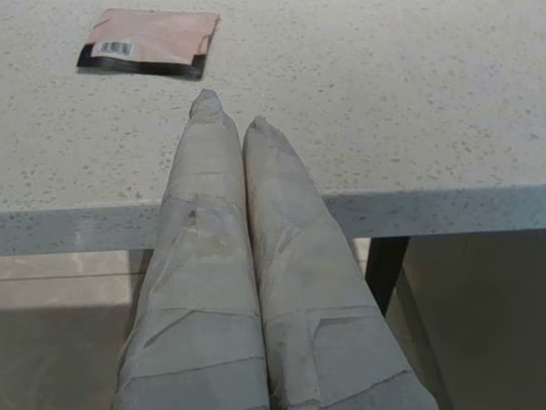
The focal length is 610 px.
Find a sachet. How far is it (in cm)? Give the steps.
Position in the image: (148, 41)
Endpoints: (89, 35), (210, 47)
Apparent size = √((210 - 89)² + (47 - 35)²) = 122 px
Physical size ≈ 9.2 cm
Distance = focal length · physical size / apparent size = 610 · 9.2 / 122 = 46.0 cm
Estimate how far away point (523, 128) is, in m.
0.372
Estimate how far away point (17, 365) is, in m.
1.224
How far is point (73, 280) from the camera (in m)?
1.364
